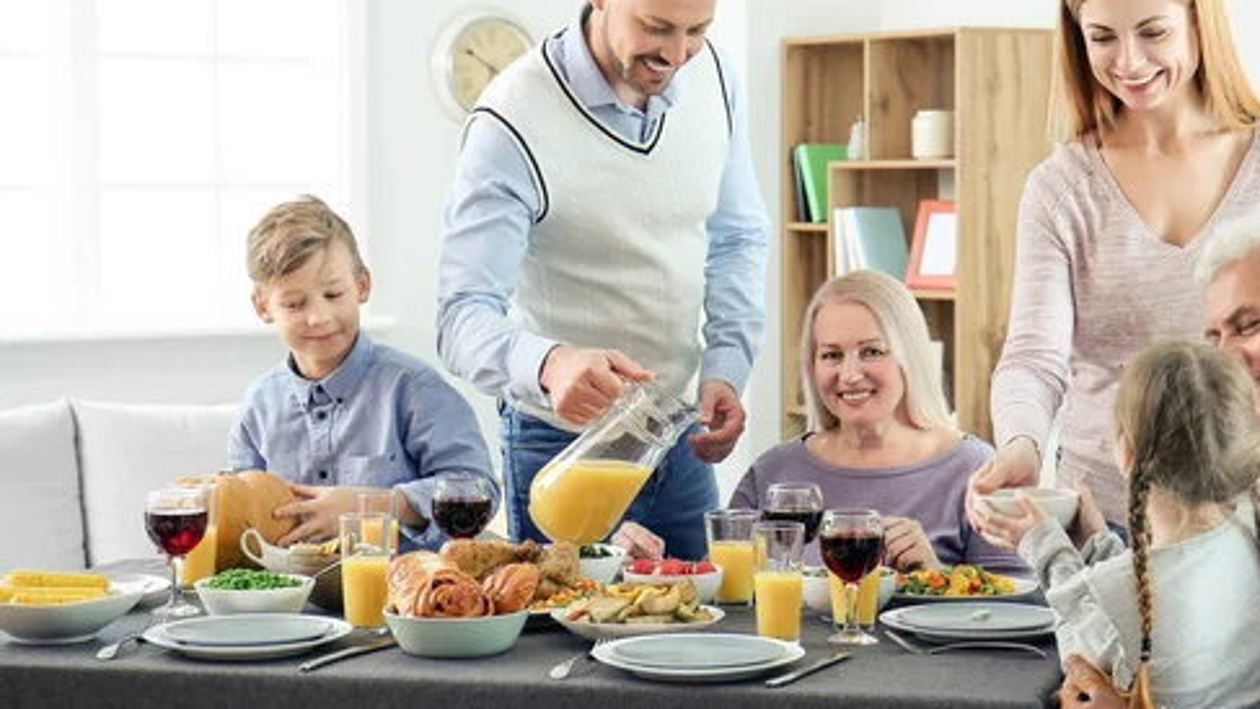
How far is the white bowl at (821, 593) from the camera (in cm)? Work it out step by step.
Endpoints: (802, 589), (895, 590)
Real size ≈ 11.0 cm
Size in pixels = √((895 − 802)² + (590 − 589)²) = 93 px
Focal length ≈ 2020 px
Distance = focal length × real size ÷ size in pixels = 2020 × 11.0 ÷ 93 = 238.9 cm
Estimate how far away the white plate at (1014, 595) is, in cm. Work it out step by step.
Endpoints: (894, 590), (1041, 590)
Real size ≈ 17.8 cm
Size in pixels = 1041 − 894 = 147 px
Distance = focal length × real size ÷ size in pixels = 2020 × 17.8 ÷ 147 = 244.6 cm
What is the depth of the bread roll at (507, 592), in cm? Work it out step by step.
Endpoints: (482, 586), (538, 585)
Real size ≈ 6.1 cm
Size in pixels = √((538 − 482)² + (586 − 585)²) = 56 px
Distance = focal length × real size ÷ size in pixels = 2020 × 6.1 ÷ 56 = 220.0 cm
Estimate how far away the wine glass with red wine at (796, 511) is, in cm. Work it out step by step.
Endpoints: (760, 510), (824, 510)
Real size ≈ 7.7 cm
Size in pixels = 824 − 760 = 64 px
Distance = focal length × real size ÷ size in pixels = 2020 × 7.7 ÷ 64 = 243.0 cm
